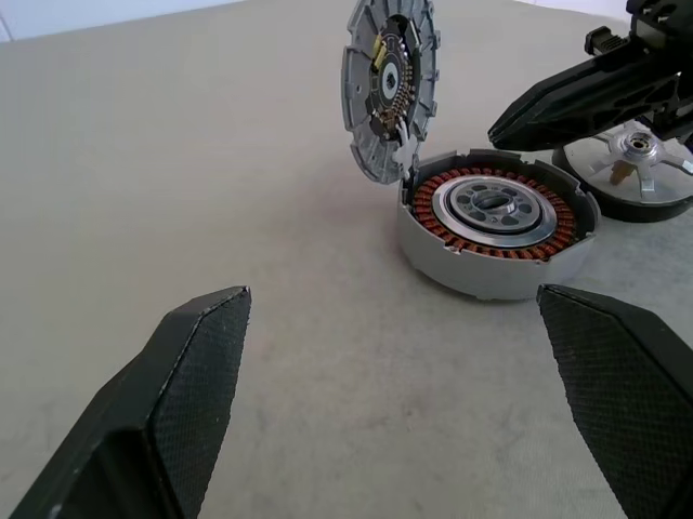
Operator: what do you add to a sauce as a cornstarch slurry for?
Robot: To thicken it
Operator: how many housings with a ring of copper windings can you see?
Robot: Just one
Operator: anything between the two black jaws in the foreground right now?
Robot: No, they're empty
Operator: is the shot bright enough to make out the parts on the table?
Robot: Yes, bright enough
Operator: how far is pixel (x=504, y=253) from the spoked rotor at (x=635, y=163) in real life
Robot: 11.4 cm
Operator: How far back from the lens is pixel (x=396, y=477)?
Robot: 14.3 cm
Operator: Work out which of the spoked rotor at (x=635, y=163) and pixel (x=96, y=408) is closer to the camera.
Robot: Pixel (x=96, y=408)
